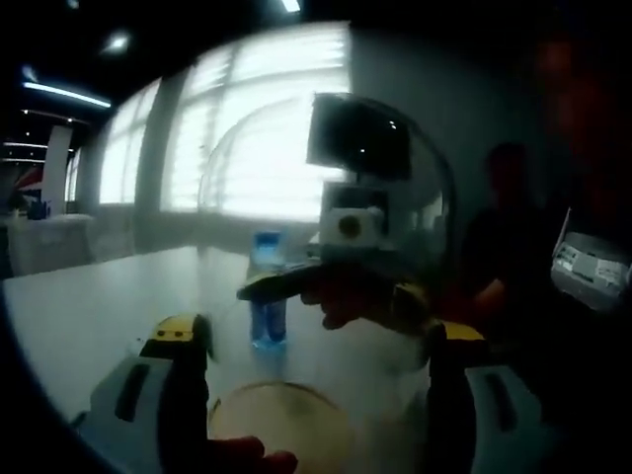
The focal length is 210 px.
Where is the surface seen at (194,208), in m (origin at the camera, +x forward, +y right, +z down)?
(1.527, -1.087, -0.197)

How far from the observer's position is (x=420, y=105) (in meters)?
1.07

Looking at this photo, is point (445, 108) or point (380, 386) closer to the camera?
point (380, 386)

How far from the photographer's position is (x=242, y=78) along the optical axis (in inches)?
53.79

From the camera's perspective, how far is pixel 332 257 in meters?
0.23

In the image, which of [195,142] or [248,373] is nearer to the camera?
[248,373]

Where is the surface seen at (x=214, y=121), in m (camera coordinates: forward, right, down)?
(1.442, -0.923, -0.944)

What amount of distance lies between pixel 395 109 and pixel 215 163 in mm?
1351

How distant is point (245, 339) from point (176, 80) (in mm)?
2842

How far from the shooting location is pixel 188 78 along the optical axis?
149.3cm

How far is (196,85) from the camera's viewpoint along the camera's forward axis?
1472 millimetres

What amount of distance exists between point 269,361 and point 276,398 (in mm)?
111

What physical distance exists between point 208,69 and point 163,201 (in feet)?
4.78

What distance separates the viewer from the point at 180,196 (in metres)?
1.56

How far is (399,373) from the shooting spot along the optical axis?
268mm

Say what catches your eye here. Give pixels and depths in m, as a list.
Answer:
- translucent blue plastic bottle (269, 324): 0.314 m

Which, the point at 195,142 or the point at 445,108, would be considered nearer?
the point at 445,108

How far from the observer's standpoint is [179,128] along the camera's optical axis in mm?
1545
